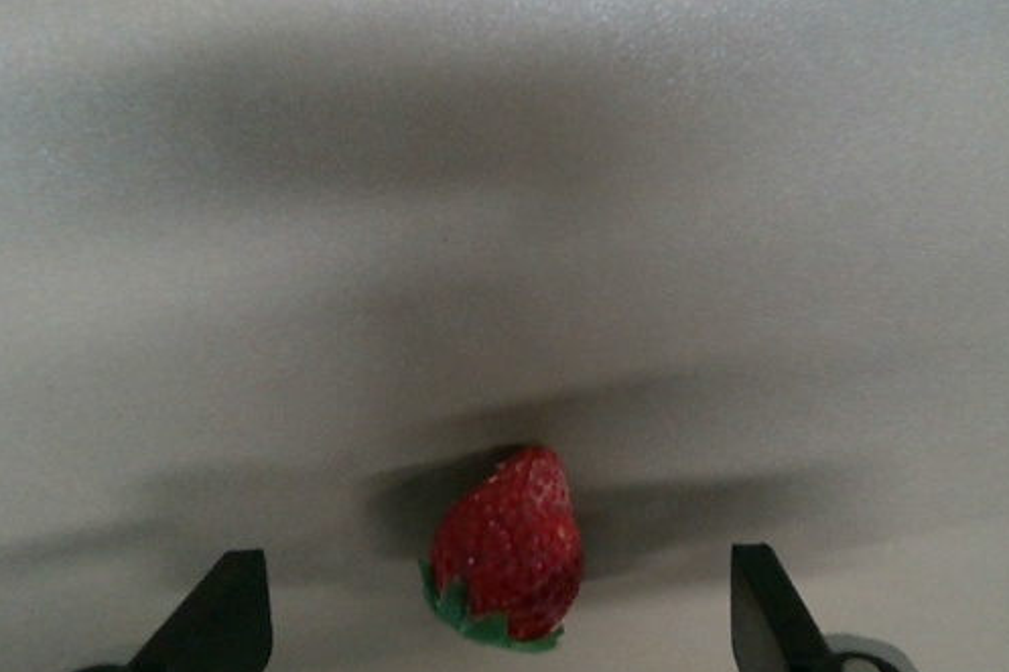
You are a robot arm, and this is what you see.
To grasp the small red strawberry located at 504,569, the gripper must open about 3cm.
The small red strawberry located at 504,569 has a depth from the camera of 15cm.
